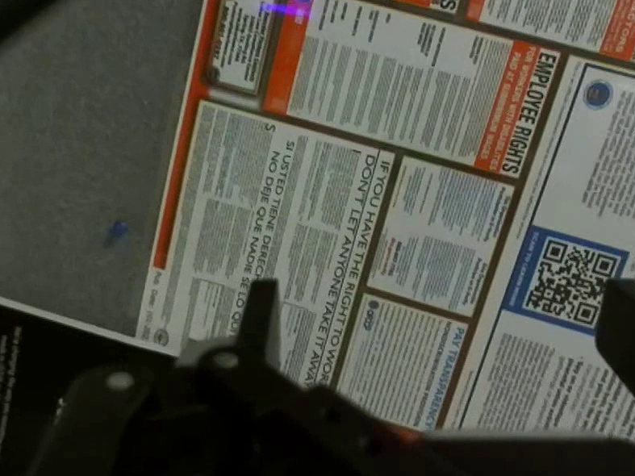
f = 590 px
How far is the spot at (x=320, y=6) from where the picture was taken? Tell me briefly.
About 0.387 m.

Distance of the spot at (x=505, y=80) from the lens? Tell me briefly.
It's about 0.379 m away.

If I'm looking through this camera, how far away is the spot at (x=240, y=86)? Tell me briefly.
About 0.405 m from the camera.

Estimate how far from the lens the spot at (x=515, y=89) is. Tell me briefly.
0.379 m from the camera.

